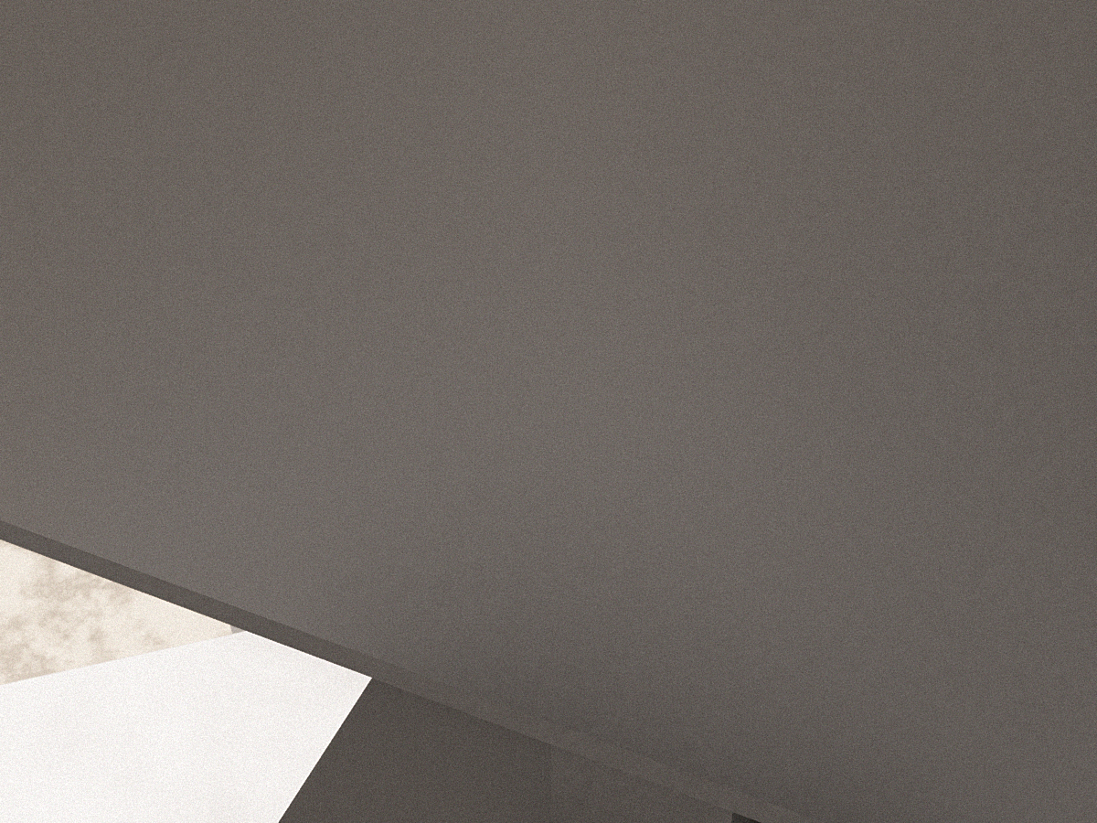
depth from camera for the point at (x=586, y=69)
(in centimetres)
28.9 cm

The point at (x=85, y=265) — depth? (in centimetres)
38.7 cm

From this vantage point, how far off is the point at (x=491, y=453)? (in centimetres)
36.9 cm

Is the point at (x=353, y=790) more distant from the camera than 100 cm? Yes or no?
no

